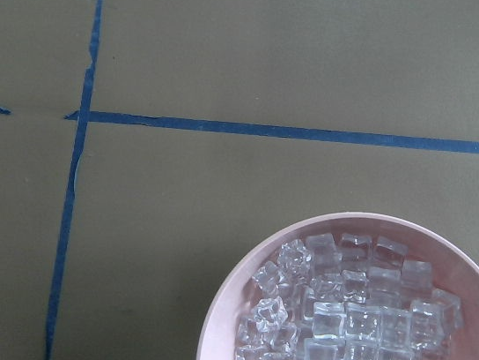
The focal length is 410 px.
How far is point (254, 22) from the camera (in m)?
0.380
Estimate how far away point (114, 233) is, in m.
0.371
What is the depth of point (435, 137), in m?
0.355
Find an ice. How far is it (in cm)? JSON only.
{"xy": [329, 315], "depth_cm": 29.6}
